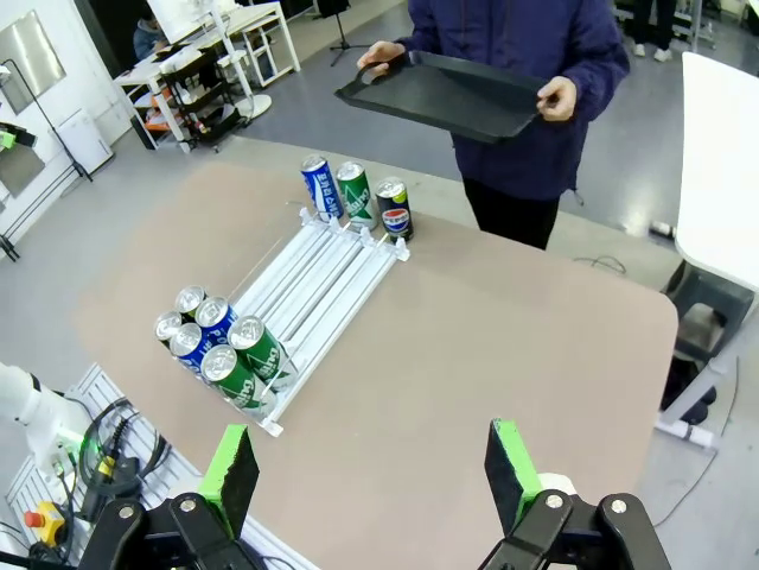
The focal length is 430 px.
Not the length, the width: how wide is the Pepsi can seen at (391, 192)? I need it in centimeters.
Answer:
4.8 centimeters
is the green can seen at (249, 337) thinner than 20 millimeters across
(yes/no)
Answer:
No
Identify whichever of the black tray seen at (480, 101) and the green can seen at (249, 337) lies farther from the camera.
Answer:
The black tray
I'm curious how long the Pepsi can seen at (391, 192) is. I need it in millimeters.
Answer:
104 millimeters
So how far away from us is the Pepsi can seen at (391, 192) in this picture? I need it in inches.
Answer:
27.1 inches
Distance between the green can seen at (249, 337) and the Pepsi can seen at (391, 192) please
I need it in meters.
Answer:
0.328 meters
